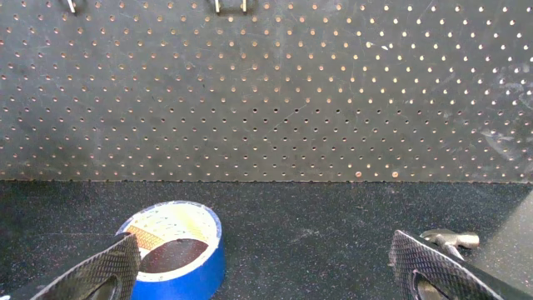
The sideways direction that takes the gripper toward the tape roll at <175, 222> is left.
In image coordinates, the gripper lies on the following side of the pegboard at <302, 90>: left.
Toward the pegboard at <302, 90>, the tape roll at <175, 222> must move in the image in this vertical direction: up.
